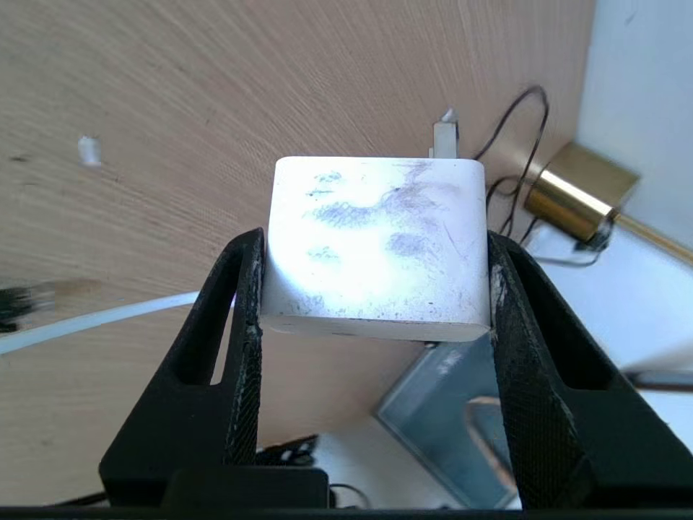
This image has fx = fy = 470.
How much extra depth does the point at (567, 196) have over the point at (548, 391)? No need to be exact.
=> 0.56 m
Please tell me the depth of the adapter at (377, 242) as seen from the camera. No need to be exact.
=> 0.12 m
How far does the point at (600, 211) lie from the point of view of this shot? No need to be exact.
=> 0.62 m
What's the camera depth reading for the point at (201, 258)? No need to be exact.
=> 0.26 m
Report the depth value at the point at (284, 31). No need to be exact.
=> 0.22 m
What depth does the camera see the point at (31, 198) at? No need to be exact.
=> 0.17 m
